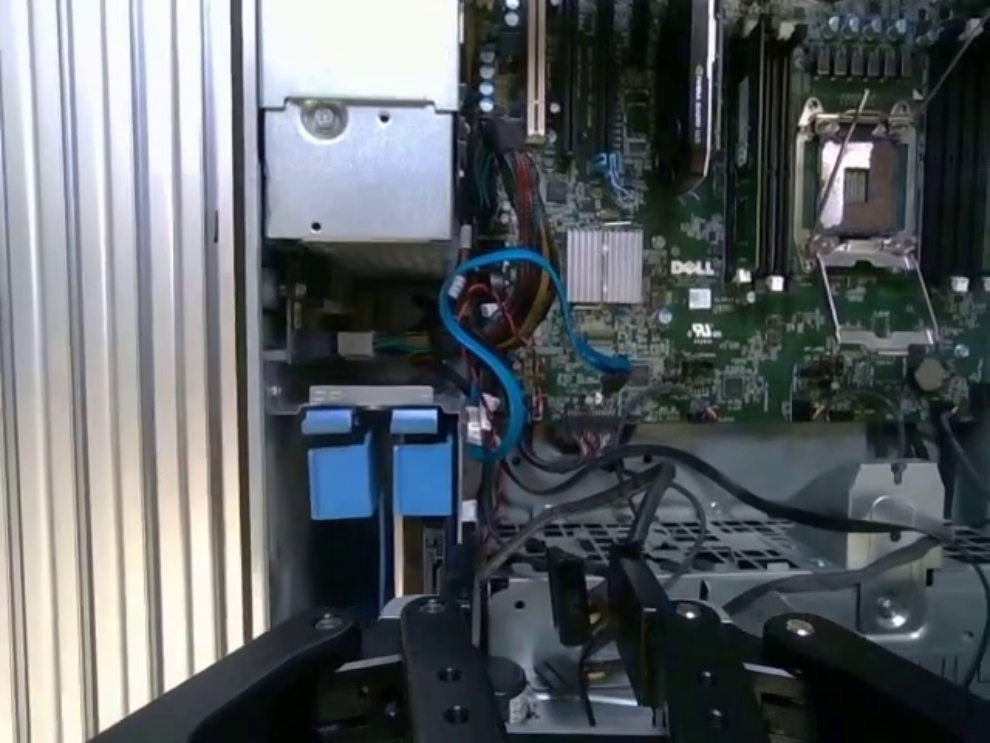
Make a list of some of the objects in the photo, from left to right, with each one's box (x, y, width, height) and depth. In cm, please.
blue plastic drive latch: [302, 409, 75, 111]; 22.0 cm
blue plastic drive latch: [390, 409, 65, 108]; 22.1 cm
green motherboard: [520, 0, 470, 423]; 37.0 cm
black RAM slot: [552, 0, 28, 158]; 34.9 cm
silver metal heatsink: [566, 229, 78, 76]; 35.4 cm
black RAM slot: [592, 0, 27, 153]; 35.2 cm
black RAM slot: [724, 29, 39, 251]; 34.6 cm
black RAM slot: [755, 26, 26, 251]; 35.0 cm
black RAM slot: [761, 40, 33, 236]; 35.3 cm
CPU socket: [792, 98, 147, 256]; 36.8 cm
black RAM slot: [920, 36, 70, 247]; 37.0 cm

